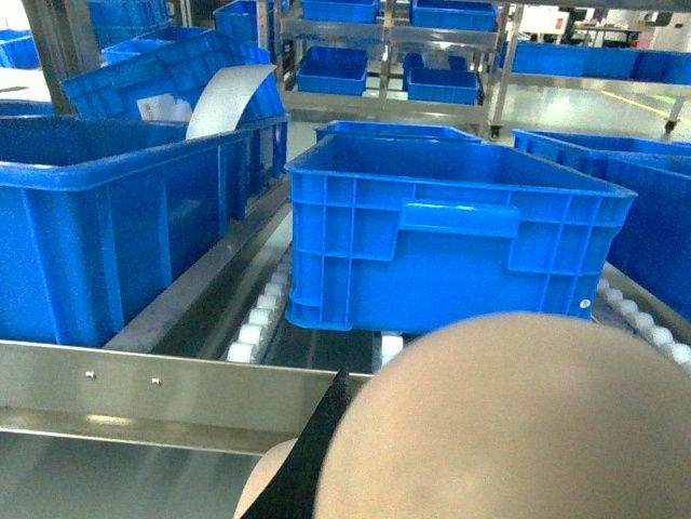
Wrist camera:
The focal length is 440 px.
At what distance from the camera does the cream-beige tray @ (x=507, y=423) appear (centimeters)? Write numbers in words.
seven centimetres
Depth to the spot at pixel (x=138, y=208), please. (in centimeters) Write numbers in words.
forty-one centimetres
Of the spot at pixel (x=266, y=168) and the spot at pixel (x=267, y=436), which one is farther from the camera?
the spot at pixel (x=266, y=168)
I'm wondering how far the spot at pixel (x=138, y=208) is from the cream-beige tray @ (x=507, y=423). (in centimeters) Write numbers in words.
forty-two centimetres
